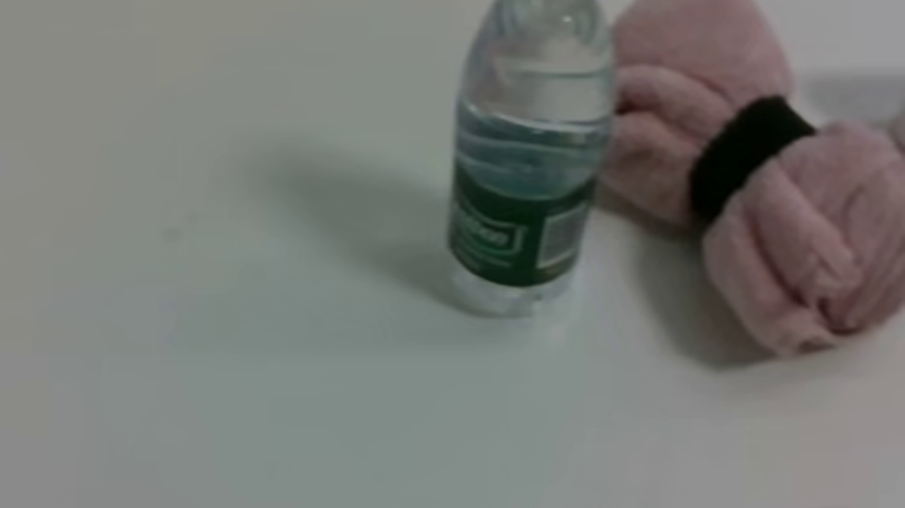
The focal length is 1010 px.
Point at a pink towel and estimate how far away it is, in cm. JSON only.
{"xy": [807, 240], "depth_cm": 41.8}
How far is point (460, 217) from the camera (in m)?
0.443
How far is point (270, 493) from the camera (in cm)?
40.9
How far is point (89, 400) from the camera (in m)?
0.433
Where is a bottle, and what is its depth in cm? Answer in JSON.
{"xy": [535, 87], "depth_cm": 38.0}
